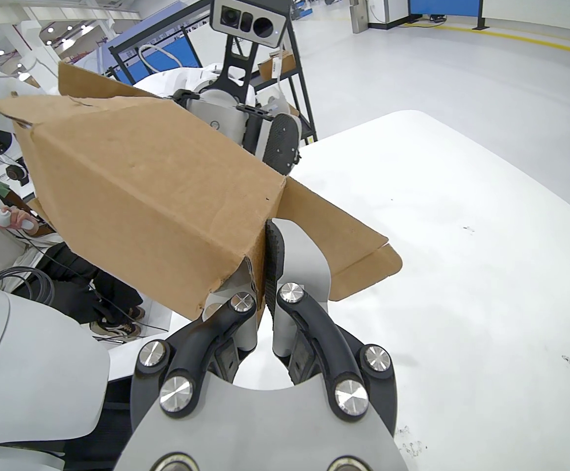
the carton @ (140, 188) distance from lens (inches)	3.0
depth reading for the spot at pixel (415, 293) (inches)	11.2
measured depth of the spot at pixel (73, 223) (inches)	3.5
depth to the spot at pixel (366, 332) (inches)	10.9
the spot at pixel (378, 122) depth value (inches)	22.0
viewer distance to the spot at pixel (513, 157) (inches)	47.6
